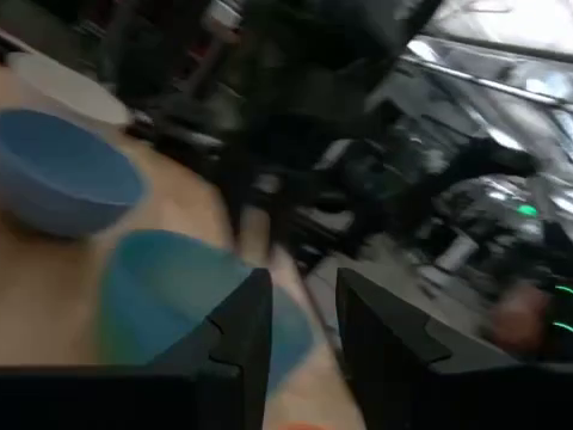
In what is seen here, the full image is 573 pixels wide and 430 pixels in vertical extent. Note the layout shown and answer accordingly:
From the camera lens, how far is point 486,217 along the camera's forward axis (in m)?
3.564

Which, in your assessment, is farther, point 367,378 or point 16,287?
point 16,287

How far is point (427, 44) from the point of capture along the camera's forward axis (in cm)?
459.8

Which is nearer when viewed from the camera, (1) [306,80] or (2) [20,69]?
(1) [306,80]

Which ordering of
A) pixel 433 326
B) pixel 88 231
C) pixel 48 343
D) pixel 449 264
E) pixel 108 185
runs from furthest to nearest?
1. pixel 449 264
2. pixel 108 185
3. pixel 88 231
4. pixel 48 343
5. pixel 433 326

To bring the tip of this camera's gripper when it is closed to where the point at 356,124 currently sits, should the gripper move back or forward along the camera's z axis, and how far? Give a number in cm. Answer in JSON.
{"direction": "forward", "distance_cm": 17.1}

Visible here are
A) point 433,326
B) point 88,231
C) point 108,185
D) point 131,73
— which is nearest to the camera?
point 433,326

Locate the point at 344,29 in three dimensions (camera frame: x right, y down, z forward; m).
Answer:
(0.041, -0.134, 0.280)

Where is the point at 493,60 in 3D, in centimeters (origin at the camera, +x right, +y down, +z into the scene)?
(227.4, -170.1, 432.0)

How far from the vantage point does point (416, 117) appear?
15.746 feet

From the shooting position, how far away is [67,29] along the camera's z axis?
2989 millimetres

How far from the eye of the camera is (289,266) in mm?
666

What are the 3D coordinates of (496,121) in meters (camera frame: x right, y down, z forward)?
(2.325, -1.042, 4.370)

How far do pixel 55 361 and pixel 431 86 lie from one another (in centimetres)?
510.9

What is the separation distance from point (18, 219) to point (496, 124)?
4879 mm

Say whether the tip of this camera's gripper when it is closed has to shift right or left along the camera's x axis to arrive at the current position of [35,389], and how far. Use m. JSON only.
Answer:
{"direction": "left", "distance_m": 0.029}

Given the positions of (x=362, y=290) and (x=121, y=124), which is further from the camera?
(x=121, y=124)

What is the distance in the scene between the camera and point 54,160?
1.318 ft

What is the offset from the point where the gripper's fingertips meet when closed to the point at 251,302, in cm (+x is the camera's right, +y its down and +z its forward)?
(-1.3, -0.2, -2.8)

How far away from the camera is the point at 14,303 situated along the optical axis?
27.4 cm

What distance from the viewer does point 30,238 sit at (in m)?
0.334

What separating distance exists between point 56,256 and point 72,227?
3.0 cm

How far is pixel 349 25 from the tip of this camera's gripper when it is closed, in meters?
0.232

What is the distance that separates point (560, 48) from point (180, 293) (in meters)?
4.523

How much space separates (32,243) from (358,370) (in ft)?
1.131

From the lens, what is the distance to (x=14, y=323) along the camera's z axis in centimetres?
26.3

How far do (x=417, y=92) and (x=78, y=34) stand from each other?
3.721m
